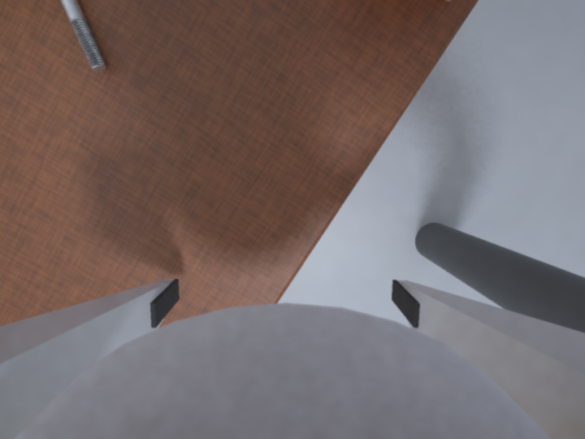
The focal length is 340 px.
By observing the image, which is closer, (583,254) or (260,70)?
(260,70)

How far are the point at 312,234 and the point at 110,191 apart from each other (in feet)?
0.31

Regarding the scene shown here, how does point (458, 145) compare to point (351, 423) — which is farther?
point (458, 145)

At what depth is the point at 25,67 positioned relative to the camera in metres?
0.15

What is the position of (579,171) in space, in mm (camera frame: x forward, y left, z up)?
(807, -686, 115)

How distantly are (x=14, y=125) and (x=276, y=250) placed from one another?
0.425ft

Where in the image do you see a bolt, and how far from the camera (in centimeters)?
[84,35], 13.8 centimeters

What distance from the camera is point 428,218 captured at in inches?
32.10

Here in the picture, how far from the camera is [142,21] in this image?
14.5cm

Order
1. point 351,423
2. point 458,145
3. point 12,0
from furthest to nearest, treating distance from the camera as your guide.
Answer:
point 458,145 > point 12,0 > point 351,423

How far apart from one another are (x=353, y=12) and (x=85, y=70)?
0.391ft

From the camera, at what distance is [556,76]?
770mm

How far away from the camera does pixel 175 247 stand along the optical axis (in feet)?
0.53

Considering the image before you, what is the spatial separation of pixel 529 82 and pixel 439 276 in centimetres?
49.0

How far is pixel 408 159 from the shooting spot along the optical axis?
792mm

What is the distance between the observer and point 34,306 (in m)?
0.16

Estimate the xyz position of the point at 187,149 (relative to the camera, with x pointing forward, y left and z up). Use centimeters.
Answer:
(15.4, 4.8, 3.2)

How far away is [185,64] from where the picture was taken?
0.15 m
